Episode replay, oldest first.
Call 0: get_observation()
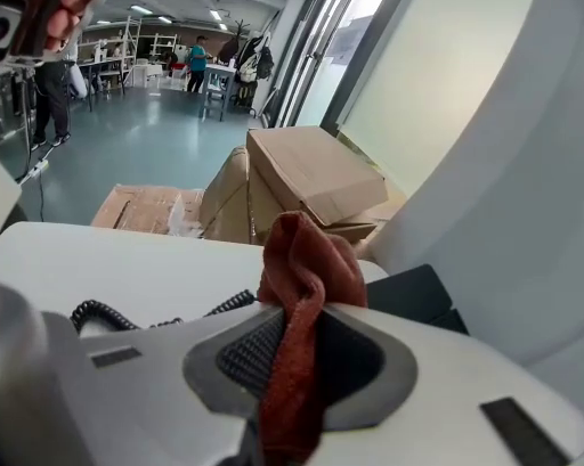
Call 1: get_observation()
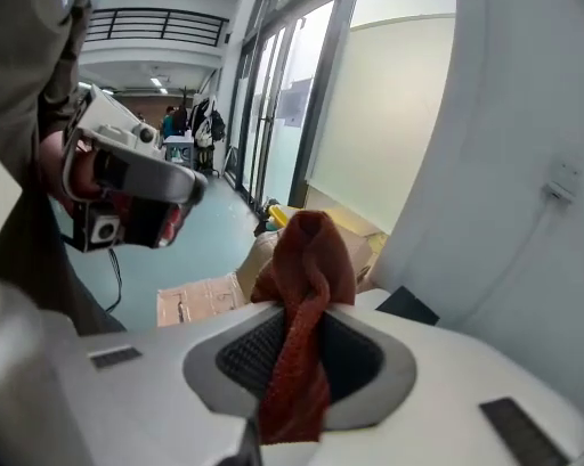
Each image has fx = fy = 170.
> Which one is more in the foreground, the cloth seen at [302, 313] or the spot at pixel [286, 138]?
cloth seen at [302, 313]
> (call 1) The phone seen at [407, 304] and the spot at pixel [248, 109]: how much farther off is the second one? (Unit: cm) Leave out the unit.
156.9
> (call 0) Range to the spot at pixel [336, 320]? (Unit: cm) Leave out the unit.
8.6
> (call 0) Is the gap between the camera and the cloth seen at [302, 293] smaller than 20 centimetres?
Yes.
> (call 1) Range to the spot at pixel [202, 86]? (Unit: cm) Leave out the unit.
300.7
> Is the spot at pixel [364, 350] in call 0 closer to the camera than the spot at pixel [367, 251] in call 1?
Yes.
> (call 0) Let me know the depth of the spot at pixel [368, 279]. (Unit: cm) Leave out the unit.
24.0
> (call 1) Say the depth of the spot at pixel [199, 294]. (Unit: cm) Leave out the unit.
61.9
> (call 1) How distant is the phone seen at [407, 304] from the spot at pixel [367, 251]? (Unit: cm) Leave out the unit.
21.7
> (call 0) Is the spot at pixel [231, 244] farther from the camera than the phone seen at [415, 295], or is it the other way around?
spot at pixel [231, 244]
